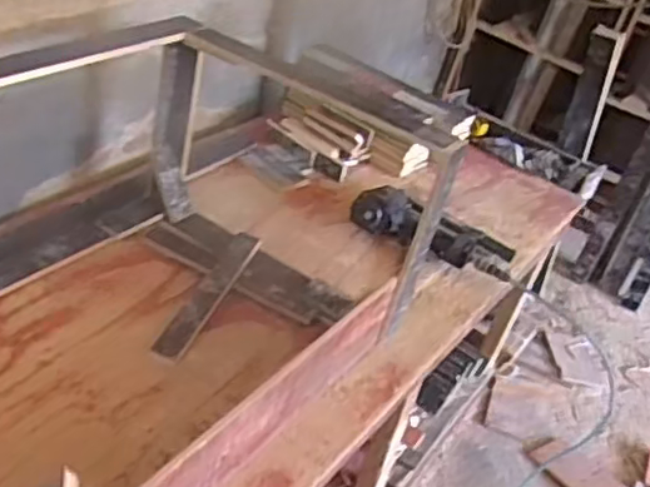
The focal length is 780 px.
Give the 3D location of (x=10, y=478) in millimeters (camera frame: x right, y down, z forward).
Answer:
(-423, 317, 1003)

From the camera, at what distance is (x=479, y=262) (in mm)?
1705

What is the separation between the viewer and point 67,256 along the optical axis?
4.600ft

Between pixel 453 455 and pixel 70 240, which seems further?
pixel 453 455

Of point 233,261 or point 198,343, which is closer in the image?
point 198,343

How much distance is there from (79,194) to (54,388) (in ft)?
1.72

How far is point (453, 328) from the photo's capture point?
156.4 cm

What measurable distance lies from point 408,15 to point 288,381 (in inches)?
75.82

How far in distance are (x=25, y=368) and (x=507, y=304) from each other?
1532 mm

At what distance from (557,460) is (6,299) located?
1.60 m

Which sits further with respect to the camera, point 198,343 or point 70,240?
point 70,240

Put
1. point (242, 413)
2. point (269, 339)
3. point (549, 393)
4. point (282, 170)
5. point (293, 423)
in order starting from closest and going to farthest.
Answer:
point (242, 413)
point (293, 423)
point (269, 339)
point (282, 170)
point (549, 393)

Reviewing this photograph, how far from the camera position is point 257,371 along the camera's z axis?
127.9 centimetres

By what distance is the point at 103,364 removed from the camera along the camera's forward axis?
1.21 meters

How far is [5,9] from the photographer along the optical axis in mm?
1300

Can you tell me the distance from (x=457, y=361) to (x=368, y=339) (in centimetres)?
92.4

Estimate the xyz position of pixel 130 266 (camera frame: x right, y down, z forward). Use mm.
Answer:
(-360, 42, 1414)

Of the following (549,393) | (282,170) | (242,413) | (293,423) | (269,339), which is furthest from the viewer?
(549,393)

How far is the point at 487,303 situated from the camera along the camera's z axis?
5.636 ft

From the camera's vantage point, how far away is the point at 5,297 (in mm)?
1283

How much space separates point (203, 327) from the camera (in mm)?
1321

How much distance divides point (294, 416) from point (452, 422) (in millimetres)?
1091

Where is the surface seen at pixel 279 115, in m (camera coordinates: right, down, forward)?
(-0.121, -0.336, 2.057)
